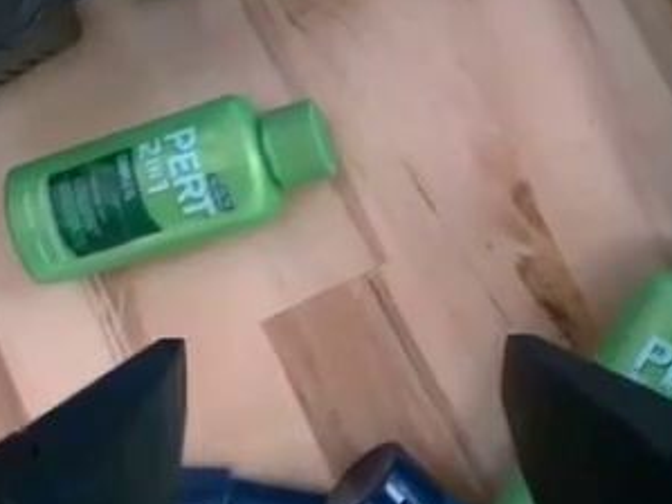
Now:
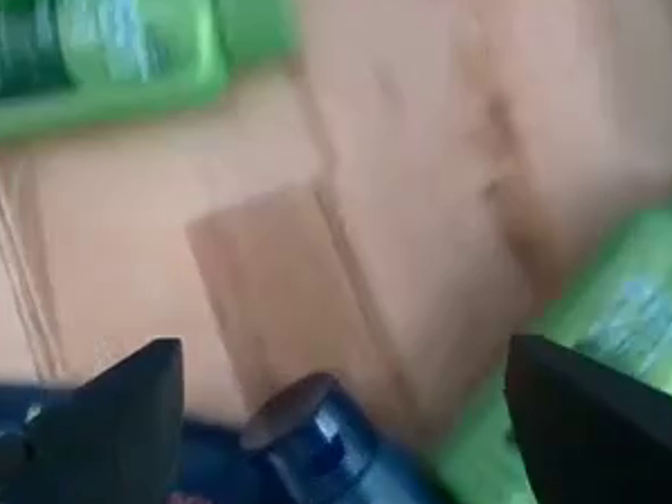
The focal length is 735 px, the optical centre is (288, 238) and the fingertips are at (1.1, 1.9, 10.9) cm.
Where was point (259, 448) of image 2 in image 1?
out of view
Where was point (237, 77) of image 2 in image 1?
[289, 195]
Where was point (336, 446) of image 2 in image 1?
out of view
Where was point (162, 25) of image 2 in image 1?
[220, 168]
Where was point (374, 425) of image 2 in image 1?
[439, 486]
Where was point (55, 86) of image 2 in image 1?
[141, 229]
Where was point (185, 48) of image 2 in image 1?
[241, 182]
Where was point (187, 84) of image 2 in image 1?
[248, 210]
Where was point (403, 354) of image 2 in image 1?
[462, 420]
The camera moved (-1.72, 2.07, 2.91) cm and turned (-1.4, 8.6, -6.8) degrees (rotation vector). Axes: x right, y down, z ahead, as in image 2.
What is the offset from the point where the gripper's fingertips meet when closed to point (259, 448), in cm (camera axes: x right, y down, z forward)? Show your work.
Same point in image 1: out of view, so can't triangulate
Estimated depth ≈ 16.6 cm
Right of the camera = (x − centre x) × depth / focal length = (259 − 288) × 16.6 / 735 = -0.7 cm
Down from the camera = (y − centre y) × depth / focal length = (448 − 238) × 16.6 / 735 = 4.7 cm
From the fingertips = (right, down, depth) − fingertips = (-0.7, 4.7, 16.6) − (1.1, 1.9, 10.9) = (-1.8, 2.8, 5.7) cm
Between the fingers? no
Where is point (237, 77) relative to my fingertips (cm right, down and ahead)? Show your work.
Same point in image 1: (289, 195)
Lens distortion: small
With the camera's turn undone = (289, 195) rotated by (1.4, -8.6, 6.8) degrees = (184, 170)
Shift in y = 170 − 77 = 93 px
Pixels from centre = 170 − 238 = -68 px
Depth = (focal length × move down − pixels from centre × move ahead) / shift = (735 × 2.07 − (-68) × 2.91) / 93 = (1521.45 − (-197.88)) / 93 = 1719.33 / 93 = 18.5 cm
Right of the camera = (x − centre x) × depth / focal length = (237 − 288) × 18.5 / 735 = -1.3 cm
Down from the camera = (y − centre y) × depth / focal length = (77 − 238) × 18.5 / 735 = -4.1 cm
From the fingertips = (right, down, depth) − fingertips = (-1.3, -4.1, 18.5) − (1.1, 1.9, 10.9) = (-2.4, -6.0, 7.6) cm
Between the fingers? no
